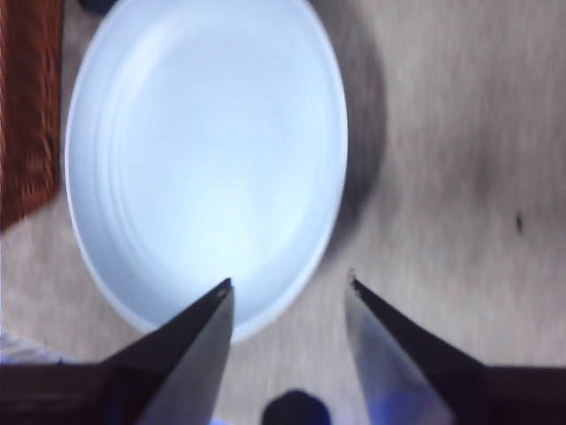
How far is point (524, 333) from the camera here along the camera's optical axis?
6.21 inches

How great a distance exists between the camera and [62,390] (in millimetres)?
54

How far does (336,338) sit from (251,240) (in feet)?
0.221

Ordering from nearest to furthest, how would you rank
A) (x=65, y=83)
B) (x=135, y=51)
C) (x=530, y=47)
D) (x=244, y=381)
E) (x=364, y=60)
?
(x=530, y=47), (x=364, y=60), (x=244, y=381), (x=135, y=51), (x=65, y=83)

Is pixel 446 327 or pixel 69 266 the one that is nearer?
pixel 446 327

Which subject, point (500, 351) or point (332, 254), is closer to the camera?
point (500, 351)

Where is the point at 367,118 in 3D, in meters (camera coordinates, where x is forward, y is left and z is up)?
(0.189, -0.037, 0.044)

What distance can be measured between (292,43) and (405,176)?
9.3cm

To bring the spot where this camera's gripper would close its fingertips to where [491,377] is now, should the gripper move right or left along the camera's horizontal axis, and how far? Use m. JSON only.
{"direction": "right", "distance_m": 0.028}

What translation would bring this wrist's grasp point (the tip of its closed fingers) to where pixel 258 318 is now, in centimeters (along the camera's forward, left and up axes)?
(7.7, 1.7, -2.4)

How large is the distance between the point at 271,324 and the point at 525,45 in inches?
6.81

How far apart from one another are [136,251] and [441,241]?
0.184 m

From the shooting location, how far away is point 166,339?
0.292ft

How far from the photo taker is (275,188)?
0.690 feet

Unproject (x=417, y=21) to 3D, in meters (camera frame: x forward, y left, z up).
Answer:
(0.178, -0.057, 0.084)

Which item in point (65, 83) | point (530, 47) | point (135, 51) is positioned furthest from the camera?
point (65, 83)

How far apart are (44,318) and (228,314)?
27.3cm

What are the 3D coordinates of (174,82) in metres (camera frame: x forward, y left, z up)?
(0.249, 0.072, 0.080)

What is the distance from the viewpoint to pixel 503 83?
0.162 m

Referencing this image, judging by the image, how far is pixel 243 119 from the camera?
222 mm

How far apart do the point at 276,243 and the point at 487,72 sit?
0.406 feet

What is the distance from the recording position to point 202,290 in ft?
0.765

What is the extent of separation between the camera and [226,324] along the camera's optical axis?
11.4cm

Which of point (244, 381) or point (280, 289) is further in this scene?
point (244, 381)

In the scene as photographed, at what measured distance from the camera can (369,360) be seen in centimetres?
10.7

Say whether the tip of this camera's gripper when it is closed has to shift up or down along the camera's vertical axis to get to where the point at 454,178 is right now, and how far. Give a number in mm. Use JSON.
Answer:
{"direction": "up", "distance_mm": 44}

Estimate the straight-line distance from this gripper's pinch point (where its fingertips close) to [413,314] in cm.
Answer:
7.9
